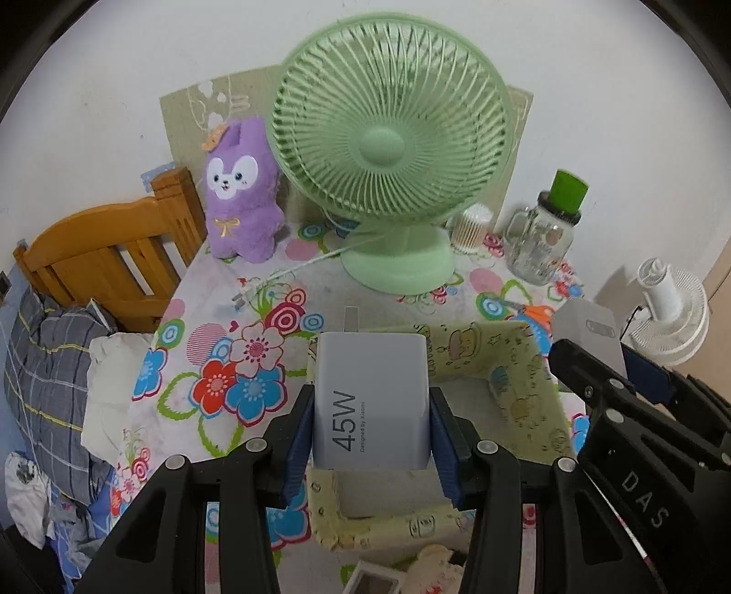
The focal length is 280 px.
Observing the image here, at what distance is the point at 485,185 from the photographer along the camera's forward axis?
0.223 metres

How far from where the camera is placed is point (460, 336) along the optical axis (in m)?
0.231

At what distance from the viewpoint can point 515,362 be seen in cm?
23.9

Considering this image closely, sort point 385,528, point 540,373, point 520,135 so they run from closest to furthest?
point 385,528, point 540,373, point 520,135

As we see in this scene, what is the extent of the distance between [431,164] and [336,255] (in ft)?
0.818

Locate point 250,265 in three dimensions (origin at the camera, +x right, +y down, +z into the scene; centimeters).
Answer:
(-18.5, -8.4, 40.6)

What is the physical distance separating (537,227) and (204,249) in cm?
54.7

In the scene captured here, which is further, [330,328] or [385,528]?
[330,328]

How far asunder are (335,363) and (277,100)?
0.223 meters

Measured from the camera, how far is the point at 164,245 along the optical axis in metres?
0.486

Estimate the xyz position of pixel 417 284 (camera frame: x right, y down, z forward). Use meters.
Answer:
(0.067, -0.048, 0.377)

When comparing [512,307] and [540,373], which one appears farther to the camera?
[512,307]

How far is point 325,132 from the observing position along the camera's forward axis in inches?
7.23

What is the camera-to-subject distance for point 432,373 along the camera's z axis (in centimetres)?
27.0

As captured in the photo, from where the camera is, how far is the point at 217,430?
0.828 ft

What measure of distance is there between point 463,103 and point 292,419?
217 mm

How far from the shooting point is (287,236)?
44.9 centimetres
